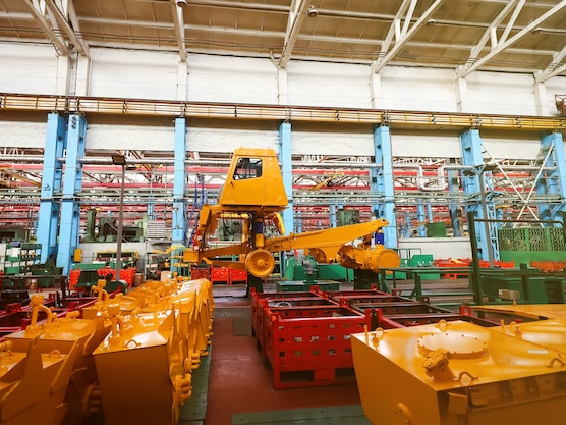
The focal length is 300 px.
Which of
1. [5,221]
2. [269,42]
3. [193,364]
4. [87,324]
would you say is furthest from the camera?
[5,221]

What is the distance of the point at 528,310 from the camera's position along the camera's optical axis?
3.25 meters

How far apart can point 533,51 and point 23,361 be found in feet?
72.9

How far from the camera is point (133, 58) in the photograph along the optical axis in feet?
45.9

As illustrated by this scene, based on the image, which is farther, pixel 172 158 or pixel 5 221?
pixel 5 221

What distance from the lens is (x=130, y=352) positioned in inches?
70.3

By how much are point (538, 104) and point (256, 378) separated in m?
20.9

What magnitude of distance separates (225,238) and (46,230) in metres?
7.13

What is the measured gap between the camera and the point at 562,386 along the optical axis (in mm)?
1427

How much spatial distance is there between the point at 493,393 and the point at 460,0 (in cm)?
1715

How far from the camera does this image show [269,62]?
14847 mm

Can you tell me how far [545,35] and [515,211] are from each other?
9.87 meters

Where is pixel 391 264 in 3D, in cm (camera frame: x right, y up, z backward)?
(235, -112, -645)

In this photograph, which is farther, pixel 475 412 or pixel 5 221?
pixel 5 221

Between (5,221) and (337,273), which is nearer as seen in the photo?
(337,273)

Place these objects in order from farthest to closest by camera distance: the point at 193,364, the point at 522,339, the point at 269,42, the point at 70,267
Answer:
the point at 269,42 → the point at 70,267 → the point at 193,364 → the point at 522,339

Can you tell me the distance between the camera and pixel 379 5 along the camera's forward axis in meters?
13.5

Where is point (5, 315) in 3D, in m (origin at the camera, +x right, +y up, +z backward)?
(-3.39, -1.26, -3.61)

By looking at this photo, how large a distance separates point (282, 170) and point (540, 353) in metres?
12.0

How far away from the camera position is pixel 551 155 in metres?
15.7

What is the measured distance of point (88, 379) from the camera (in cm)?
227

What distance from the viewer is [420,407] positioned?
138 centimetres

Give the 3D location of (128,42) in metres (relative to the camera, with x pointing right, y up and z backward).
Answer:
(-7.31, 8.05, -14.03)
